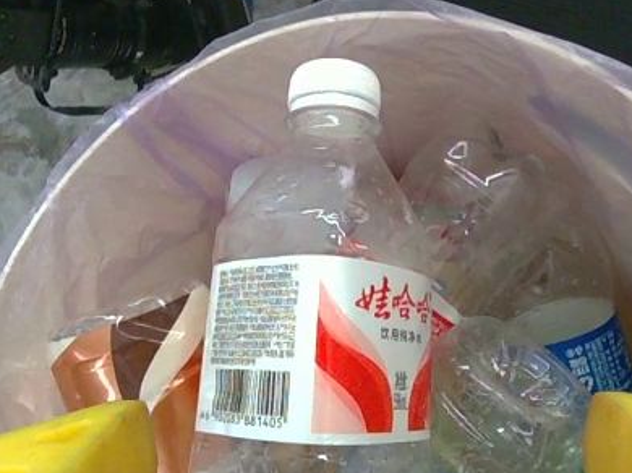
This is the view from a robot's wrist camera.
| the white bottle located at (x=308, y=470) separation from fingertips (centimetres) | 7.7 |
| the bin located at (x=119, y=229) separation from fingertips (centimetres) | 17.9 |
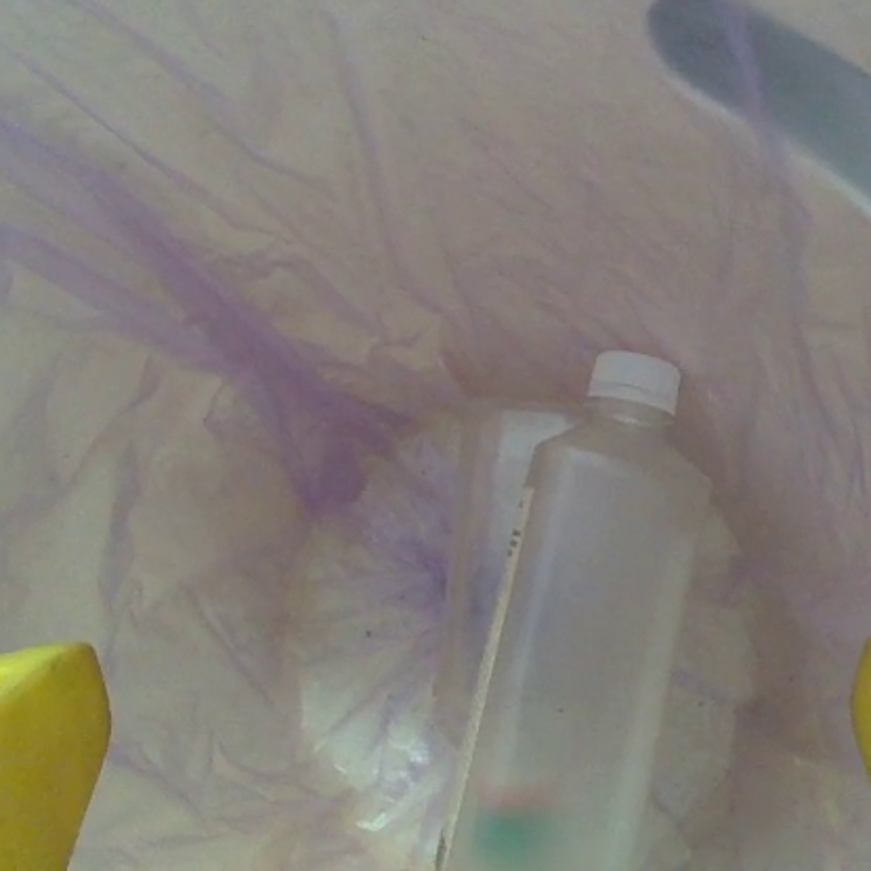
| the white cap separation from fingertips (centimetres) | 18.6 |
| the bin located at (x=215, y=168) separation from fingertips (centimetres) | 14.9 |
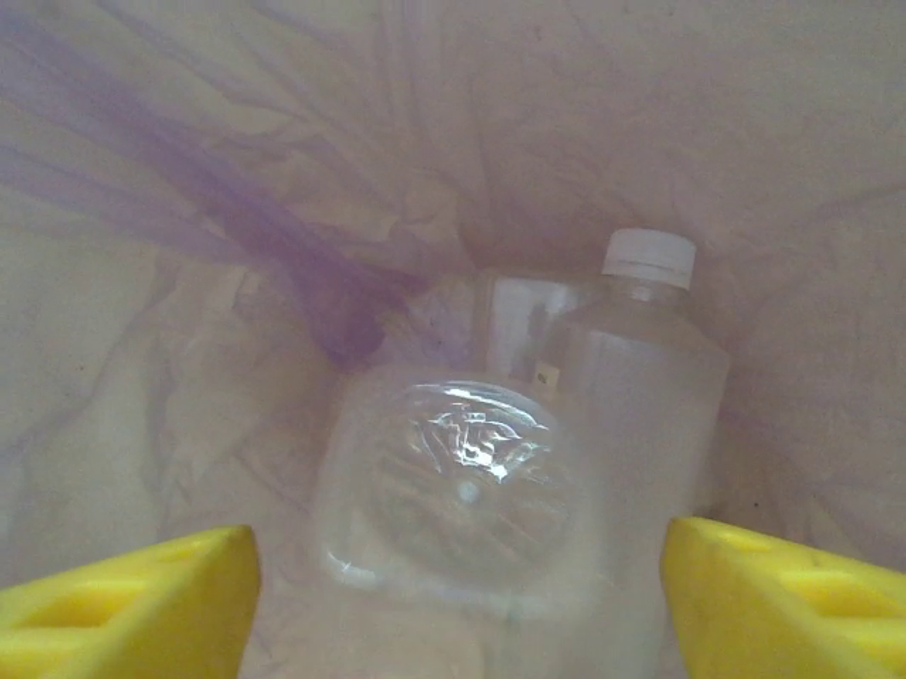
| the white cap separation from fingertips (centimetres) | 12.5 |
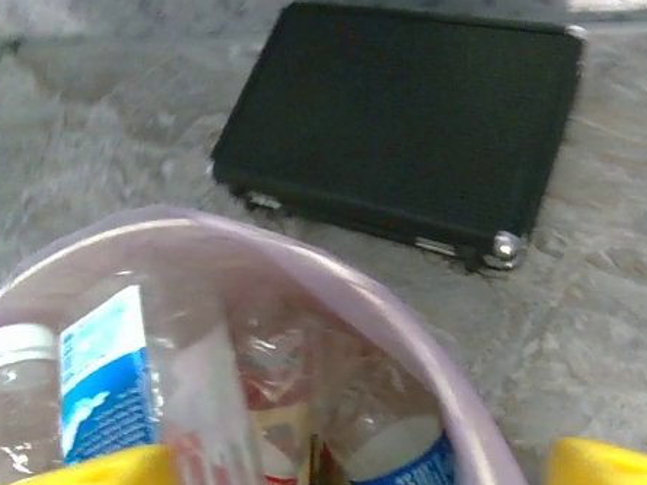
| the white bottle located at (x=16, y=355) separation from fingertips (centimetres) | 19.4 |
